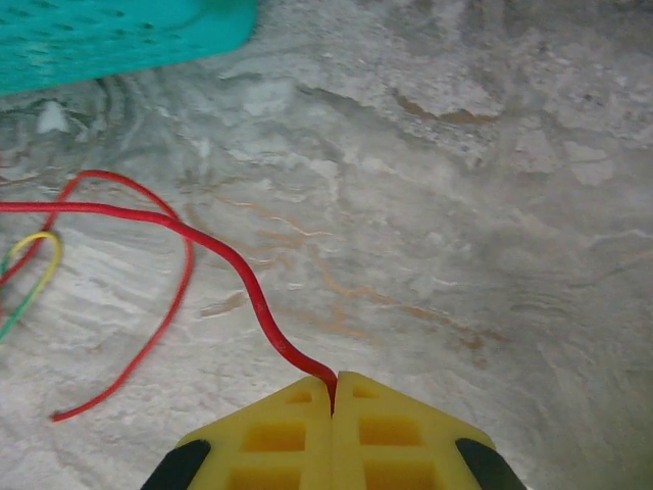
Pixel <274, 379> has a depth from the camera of 16 centimetres.
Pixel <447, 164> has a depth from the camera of 14 centimetres.
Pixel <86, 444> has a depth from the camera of 20 centimetres.
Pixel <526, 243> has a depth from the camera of 13 centimetres.
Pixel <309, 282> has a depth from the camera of 16 centimetres.
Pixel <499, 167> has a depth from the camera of 14 centimetres.
